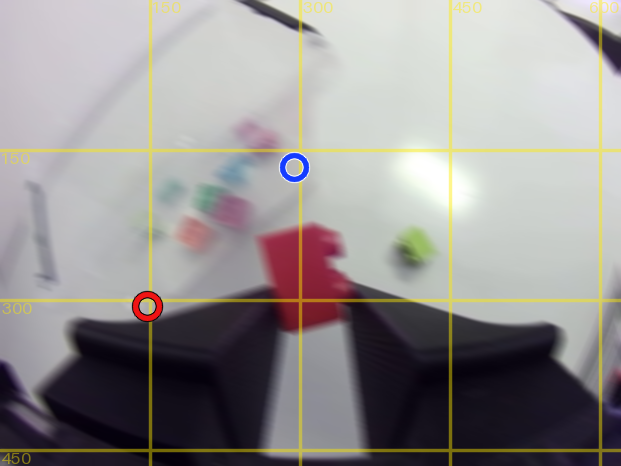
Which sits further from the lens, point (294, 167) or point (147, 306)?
point (147, 306)

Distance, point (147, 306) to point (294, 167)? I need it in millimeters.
251

